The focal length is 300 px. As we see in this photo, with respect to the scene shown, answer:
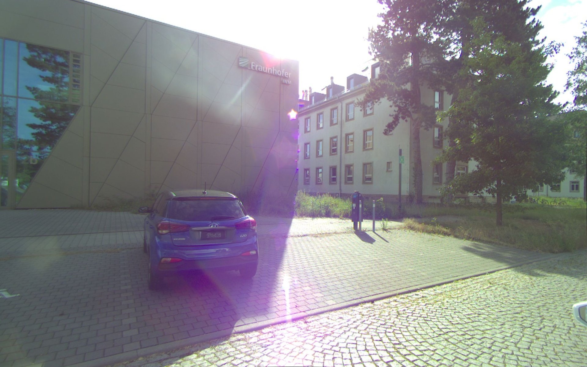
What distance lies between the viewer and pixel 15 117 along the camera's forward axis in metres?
13.7

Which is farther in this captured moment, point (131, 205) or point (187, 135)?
point (187, 135)

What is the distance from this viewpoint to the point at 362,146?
1275 inches

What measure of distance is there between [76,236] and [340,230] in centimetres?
775

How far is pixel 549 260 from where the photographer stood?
704 cm

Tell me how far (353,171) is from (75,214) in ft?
87.3

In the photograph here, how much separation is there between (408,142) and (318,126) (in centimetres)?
1440

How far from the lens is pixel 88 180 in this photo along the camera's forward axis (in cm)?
1504

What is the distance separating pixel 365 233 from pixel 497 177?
20.8 ft

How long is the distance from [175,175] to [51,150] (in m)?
5.63

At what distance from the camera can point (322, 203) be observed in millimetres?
16252

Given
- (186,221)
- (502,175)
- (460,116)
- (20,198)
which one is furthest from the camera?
(20,198)

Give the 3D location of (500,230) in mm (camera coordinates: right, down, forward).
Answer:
(6555, 1370, 9617)

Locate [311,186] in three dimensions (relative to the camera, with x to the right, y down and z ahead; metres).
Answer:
(2.09, 0.10, 40.69)

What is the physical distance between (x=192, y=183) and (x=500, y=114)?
15.2 m

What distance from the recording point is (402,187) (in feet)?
91.3

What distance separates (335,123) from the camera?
3640 cm

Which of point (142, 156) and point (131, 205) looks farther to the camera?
point (142, 156)

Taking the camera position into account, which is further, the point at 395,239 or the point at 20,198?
the point at 20,198

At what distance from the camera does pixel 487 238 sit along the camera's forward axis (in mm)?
9657

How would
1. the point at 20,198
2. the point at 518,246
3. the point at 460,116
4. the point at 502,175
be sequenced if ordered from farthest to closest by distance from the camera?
1. the point at 20,198
2. the point at 460,116
3. the point at 502,175
4. the point at 518,246

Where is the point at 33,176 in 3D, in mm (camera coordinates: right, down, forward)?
(-12144, -416, 13953)

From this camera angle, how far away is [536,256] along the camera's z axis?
753 centimetres
